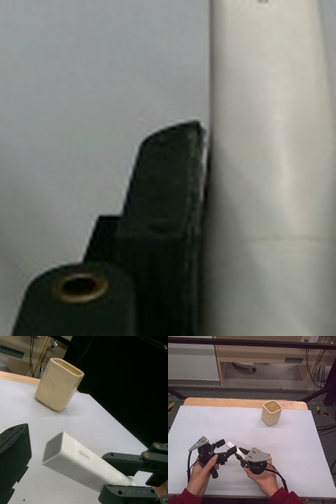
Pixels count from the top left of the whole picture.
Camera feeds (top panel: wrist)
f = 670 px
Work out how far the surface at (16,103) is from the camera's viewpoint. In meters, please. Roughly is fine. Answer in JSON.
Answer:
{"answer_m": 0.29}
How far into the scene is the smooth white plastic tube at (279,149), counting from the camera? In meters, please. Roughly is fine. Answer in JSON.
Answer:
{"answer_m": 0.08}
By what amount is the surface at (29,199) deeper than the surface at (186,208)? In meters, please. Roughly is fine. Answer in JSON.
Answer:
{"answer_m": 0.17}
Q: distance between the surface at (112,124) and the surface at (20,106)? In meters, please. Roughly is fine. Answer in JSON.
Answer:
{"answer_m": 0.04}
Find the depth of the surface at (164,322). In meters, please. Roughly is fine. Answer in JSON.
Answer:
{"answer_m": 0.07}
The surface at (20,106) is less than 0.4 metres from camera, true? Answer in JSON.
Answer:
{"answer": true}
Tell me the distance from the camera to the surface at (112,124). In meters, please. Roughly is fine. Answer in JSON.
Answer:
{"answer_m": 0.28}
